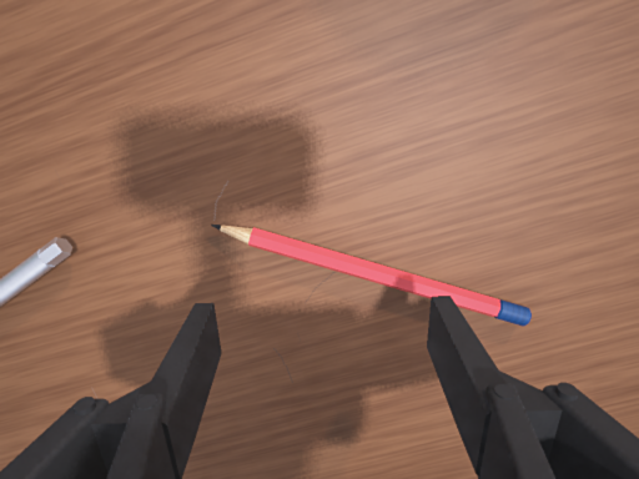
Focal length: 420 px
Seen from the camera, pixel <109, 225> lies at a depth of 0.19 m.
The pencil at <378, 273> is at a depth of 0.18 m.
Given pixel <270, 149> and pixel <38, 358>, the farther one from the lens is pixel <38, 358>.
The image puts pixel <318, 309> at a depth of 0.20 m.
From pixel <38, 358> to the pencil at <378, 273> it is 0.18 m.
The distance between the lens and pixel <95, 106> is 0.18 m.
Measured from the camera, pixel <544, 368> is 0.20 m away.
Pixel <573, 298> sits 0.19 m from the camera.
